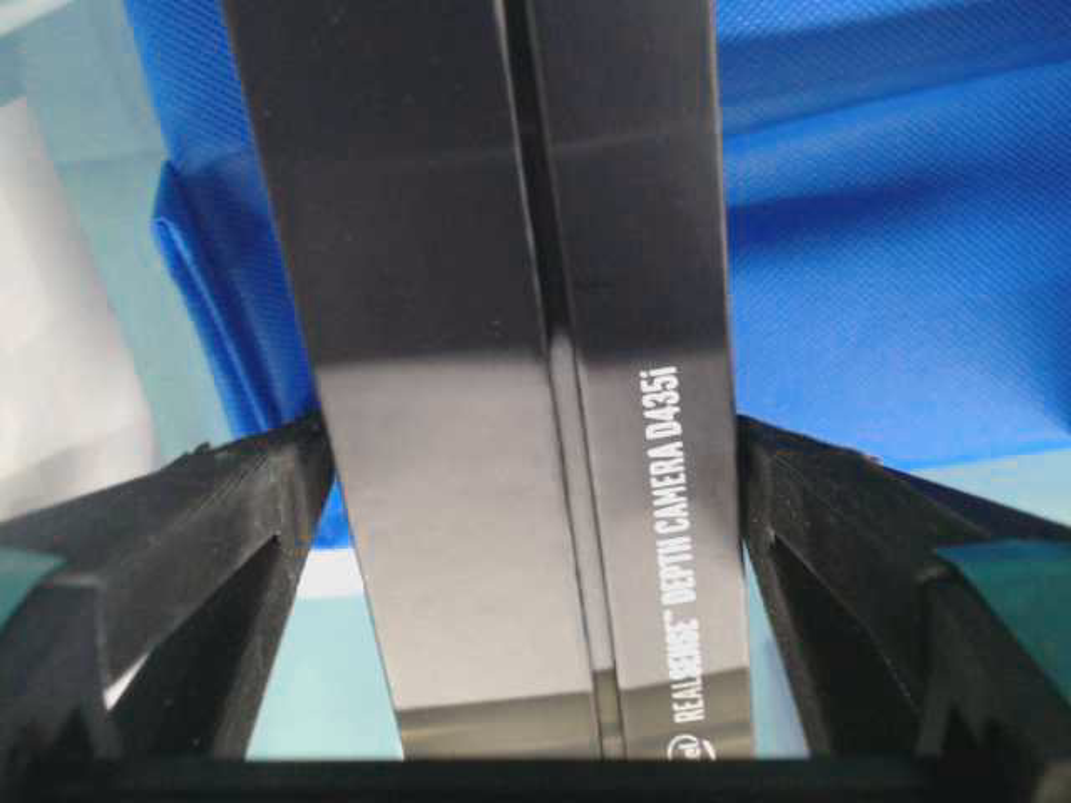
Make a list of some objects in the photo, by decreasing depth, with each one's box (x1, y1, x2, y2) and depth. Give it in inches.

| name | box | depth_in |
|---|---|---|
| blue fabric bag | [127, 0, 1071, 468] | 8.7 |
| white plastic bag | [0, 99, 157, 520] | 6.3 |

